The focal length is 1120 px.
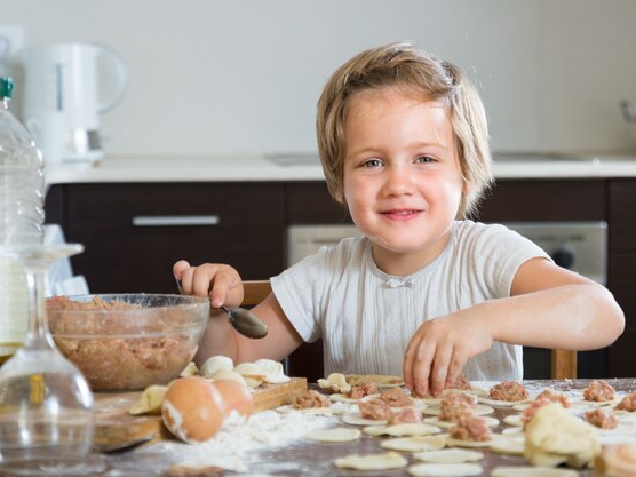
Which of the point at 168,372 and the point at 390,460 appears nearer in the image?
the point at 390,460

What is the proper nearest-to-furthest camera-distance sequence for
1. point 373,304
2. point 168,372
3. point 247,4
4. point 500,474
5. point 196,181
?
point 500,474 → point 168,372 → point 373,304 → point 196,181 → point 247,4

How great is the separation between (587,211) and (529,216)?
15cm

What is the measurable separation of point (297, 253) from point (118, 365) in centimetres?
178

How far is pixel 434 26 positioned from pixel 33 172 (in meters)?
2.31

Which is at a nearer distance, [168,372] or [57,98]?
[168,372]

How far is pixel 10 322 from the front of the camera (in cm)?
109

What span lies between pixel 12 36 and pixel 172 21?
1.52ft

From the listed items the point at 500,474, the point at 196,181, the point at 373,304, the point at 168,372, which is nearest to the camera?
the point at 500,474

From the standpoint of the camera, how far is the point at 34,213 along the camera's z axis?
48.4 inches

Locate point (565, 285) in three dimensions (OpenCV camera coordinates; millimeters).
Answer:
(297, 56, 1339)

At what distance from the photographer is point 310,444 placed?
959 mm

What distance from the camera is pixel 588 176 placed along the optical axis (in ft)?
9.35

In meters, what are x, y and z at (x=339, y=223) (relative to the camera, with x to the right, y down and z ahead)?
(0.05, -0.04, 2.86)

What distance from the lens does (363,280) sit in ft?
5.36

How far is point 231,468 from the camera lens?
0.88 meters

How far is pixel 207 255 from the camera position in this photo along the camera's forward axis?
2861mm

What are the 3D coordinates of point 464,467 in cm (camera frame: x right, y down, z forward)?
(12, 18, 88)

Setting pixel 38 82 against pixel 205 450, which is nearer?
pixel 205 450

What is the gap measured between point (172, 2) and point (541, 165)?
122cm

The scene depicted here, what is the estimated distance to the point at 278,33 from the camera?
3352mm

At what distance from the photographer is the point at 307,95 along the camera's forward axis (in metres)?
3.36

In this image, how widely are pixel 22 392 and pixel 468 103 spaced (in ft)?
2.90
